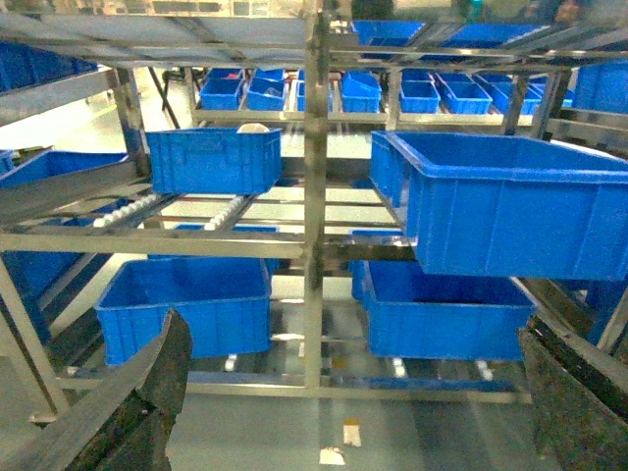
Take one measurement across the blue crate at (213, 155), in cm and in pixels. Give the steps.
Real size ≈ 16.2 cm
Endpoints: (213, 129), (213, 192)
Apparent size = 192 - 129 = 63 px
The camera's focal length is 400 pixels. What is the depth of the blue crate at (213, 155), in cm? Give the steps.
Depth = focal length × real size / apparent size = 400 × 16.2 / 63 = 102.9 cm
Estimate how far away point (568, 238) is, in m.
0.59
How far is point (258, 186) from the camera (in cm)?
104.5
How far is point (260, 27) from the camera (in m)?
0.74
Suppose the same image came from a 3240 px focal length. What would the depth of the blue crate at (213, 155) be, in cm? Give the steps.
Depth = focal length × real size / apparent size = 3240 × 16.2 / 63 = 833.1 cm
